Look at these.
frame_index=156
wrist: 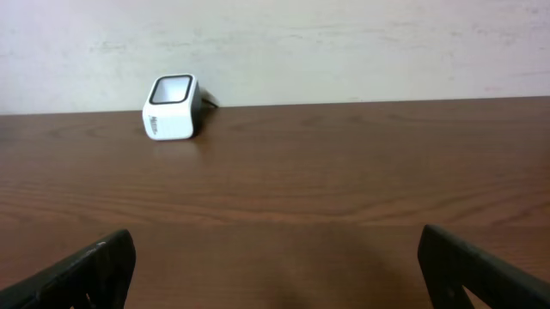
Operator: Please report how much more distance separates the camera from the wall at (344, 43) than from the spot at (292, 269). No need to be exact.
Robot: 10 inches
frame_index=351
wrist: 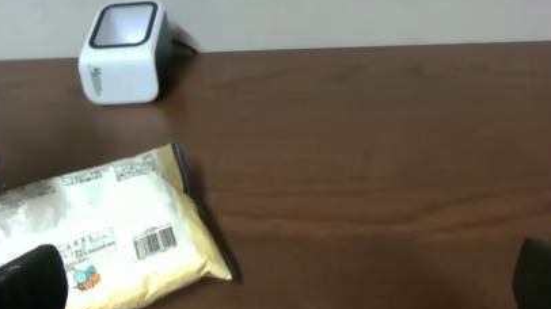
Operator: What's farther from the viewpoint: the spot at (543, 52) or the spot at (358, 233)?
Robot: The spot at (543, 52)
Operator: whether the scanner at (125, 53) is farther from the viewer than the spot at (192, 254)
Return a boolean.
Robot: True
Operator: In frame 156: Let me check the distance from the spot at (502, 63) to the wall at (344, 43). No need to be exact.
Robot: 12 inches
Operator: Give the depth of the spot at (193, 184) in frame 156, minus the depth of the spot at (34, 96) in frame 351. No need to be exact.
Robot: -6 inches
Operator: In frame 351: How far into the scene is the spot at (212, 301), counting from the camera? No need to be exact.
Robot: 11 inches
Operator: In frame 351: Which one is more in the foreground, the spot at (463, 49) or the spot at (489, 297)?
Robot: The spot at (489, 297)
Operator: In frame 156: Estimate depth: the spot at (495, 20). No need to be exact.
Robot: 19 inches
